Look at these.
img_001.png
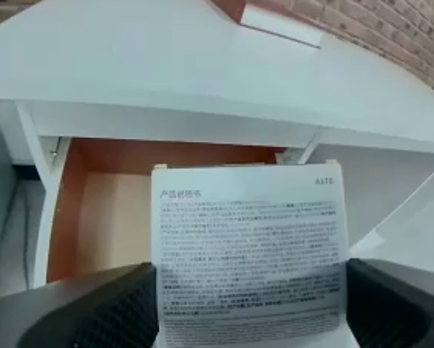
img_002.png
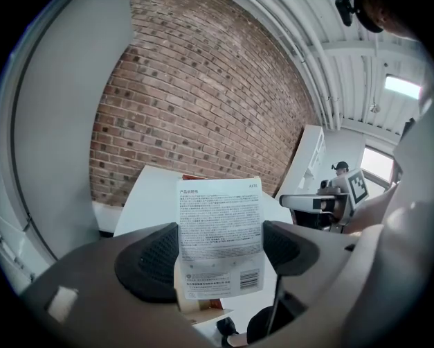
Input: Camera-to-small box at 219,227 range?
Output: Its depth is about 8.6 centimetres.
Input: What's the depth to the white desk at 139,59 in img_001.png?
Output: Approximately 15.8 centimetres.
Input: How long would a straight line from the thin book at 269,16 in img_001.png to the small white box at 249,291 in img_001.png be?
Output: It's about 37.1 centimetres.
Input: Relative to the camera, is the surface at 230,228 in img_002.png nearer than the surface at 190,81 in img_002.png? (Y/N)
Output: Y
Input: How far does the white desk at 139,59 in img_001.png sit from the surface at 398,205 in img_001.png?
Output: Close to 79.3 centimetres.
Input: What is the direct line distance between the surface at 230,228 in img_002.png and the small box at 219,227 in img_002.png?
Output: My estimate is 0.9 centimetres.
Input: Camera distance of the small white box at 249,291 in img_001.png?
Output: 8.7 centimetres or so.
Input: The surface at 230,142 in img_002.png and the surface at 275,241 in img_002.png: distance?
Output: 87.8 centimetres
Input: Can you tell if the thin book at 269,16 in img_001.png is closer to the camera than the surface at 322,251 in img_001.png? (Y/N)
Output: N
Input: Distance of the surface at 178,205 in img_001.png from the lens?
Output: Around 9.5 centimetres.
